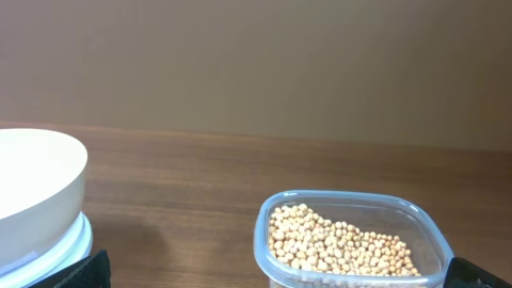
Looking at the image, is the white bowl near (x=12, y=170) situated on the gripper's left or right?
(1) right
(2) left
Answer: 2
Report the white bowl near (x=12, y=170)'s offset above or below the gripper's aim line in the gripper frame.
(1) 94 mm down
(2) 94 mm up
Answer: 1
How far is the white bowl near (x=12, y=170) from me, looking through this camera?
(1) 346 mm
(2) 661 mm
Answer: 1
